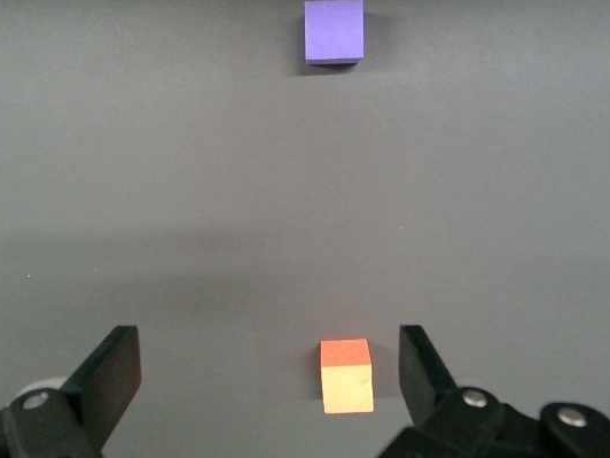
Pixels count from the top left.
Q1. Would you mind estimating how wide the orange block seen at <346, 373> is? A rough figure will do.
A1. 6 cm

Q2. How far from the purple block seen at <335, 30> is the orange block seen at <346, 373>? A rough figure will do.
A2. 40 cm

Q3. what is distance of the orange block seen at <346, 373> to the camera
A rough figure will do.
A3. 54 cm

